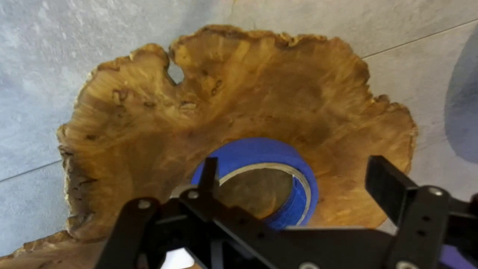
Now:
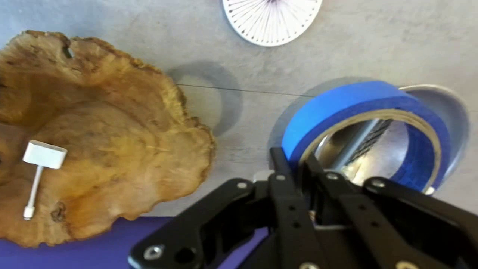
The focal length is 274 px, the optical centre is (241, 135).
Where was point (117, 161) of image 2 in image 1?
hidden
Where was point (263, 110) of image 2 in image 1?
[433, 64]
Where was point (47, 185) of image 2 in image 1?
out of view
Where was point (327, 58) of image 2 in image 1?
out of view
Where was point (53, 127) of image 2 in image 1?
hidden
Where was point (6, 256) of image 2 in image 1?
out of view
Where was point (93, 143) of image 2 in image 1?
hidden
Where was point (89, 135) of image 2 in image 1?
hidden
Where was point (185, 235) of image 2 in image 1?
on the gripper
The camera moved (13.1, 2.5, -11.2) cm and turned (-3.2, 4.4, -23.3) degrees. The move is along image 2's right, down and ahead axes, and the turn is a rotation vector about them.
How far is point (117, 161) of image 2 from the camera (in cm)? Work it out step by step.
In image 1: hidden, so can't triangulate
Depth ≈ 35.4 cm
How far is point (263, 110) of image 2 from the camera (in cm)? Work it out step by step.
In image 1: (433, 64)
Lens distortion: small
With the camera's turn undone = (433, 64) rotated by (3.2, -4.4, 23.3) degrees = (419, 127)
Parallax in x = 419 - 263 = 156 px
Pixels from centre = 419 - 241 = 178 px
Depth = (focal length · move right - pixels from centre · move ahead) / parallax = (274 · 13.1 - 178 · (-11.2)) / 156 = (3589.4 - (-1993.6)) / 156 = 5583 / 156 = 35.8 cm
